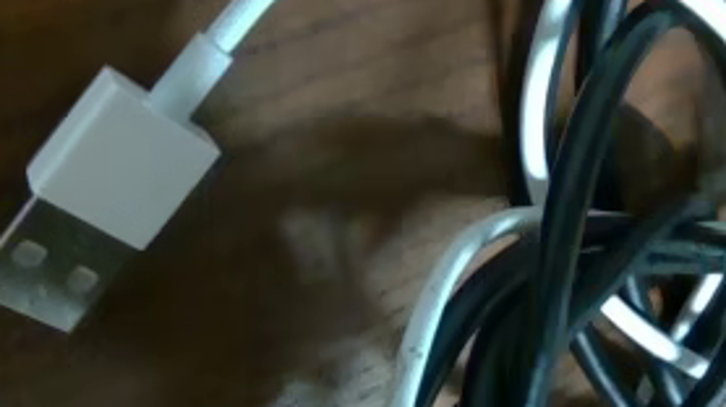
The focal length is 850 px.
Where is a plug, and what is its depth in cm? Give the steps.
Location: (118, 165)
Edges: (9, 306), (213, 45)
Size in pixels = √((213 - 9)² + (306 - 45)²) = 331 px
True size ≈ 3.5 cm
Distance = focal length · true size / size in pixels = 850 · 3.5 / 331 = 9.0 cm
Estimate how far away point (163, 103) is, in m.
0.087
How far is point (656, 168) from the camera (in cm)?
12.6
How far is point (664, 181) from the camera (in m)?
0.128
